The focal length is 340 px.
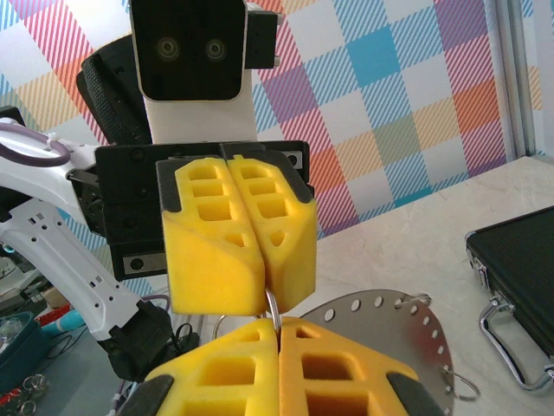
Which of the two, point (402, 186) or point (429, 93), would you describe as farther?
point (402, 186)

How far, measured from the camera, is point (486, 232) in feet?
1.46

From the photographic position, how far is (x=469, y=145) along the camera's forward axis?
0.74m

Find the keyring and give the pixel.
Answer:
(422, 298)

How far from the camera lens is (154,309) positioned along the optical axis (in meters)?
0.48

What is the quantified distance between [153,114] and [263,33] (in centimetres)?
5.8

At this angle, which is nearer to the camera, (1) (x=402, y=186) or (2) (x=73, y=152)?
(2) (x=73, y=152)

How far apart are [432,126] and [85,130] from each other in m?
0.71

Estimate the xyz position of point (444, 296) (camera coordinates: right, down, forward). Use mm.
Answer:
(236, 120, 464)

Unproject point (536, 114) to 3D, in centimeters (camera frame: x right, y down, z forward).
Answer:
(52.7, -18.9, 67.5)

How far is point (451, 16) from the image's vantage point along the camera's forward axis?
2.083 ft

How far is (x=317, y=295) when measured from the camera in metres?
0.58

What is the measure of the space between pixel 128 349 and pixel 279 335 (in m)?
0.43

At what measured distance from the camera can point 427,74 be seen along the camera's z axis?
67.3 centimetres

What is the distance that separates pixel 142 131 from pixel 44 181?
0.499 ft

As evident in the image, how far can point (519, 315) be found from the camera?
36.6cm

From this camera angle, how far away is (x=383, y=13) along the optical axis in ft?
2.05

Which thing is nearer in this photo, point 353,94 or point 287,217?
point 287,217
